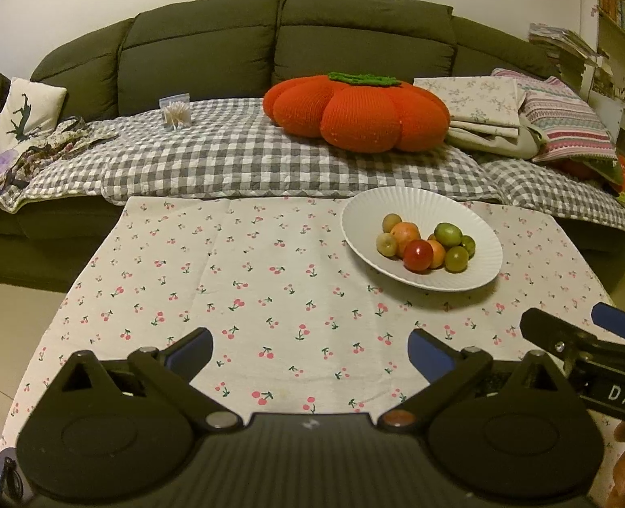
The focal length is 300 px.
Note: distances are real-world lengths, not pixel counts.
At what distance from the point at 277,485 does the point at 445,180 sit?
0.53 m

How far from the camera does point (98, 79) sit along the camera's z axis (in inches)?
29.50

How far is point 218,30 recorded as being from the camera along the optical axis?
0.75 metres

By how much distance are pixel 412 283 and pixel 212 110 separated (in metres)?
0.70

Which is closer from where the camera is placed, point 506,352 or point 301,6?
point 506,352

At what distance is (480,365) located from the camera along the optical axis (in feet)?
0.26

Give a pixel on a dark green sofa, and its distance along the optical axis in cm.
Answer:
(273, 41), 79.3 cm

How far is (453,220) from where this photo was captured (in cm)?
39.8

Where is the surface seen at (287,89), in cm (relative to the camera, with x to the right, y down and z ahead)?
(-4.3, -29.0, 47.5)

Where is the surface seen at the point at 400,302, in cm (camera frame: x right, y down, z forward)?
(9.6, 5.2, 31.8)

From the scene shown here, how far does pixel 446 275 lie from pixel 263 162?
0.32 meters

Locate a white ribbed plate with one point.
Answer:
[459, 218]

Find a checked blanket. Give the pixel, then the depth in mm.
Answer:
(241, 158), 463 mm

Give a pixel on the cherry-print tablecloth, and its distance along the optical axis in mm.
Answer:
(253, 279), 336 mm

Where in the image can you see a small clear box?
(176, 111)

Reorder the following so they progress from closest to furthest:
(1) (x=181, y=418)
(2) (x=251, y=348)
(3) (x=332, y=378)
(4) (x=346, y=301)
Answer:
1. (1) (x=181, y=418)
2. (3) (x=332, y=378)
3. (2) (x=251, y=348)
4. (4) (x=346, y=301)

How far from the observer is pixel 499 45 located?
0.74 metres

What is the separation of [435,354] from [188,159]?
0.47 meters

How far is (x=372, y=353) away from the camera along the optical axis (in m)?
0.27

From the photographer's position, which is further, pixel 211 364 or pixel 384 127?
pixel 384 127

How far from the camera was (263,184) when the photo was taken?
1.493 ft

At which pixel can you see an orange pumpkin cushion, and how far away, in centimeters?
(354, 109), 42.5 centimeters

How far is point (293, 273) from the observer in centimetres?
34.3
